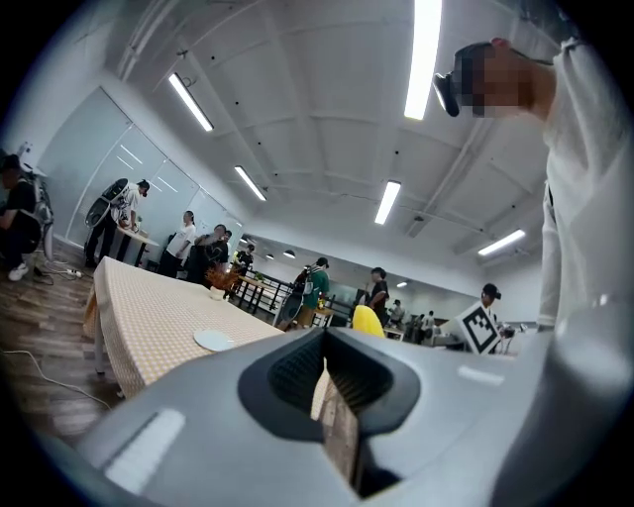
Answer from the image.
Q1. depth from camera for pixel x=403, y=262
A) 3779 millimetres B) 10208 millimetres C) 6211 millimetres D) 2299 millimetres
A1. A)

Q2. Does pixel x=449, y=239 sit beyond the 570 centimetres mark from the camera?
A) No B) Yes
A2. A)

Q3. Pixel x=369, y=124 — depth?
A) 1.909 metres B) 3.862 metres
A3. A)

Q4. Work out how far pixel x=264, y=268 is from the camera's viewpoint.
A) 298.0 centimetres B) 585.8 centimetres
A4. B)

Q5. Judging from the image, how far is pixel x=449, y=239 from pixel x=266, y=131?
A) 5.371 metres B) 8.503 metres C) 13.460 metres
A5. A)

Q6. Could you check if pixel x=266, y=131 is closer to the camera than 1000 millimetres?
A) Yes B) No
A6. B)

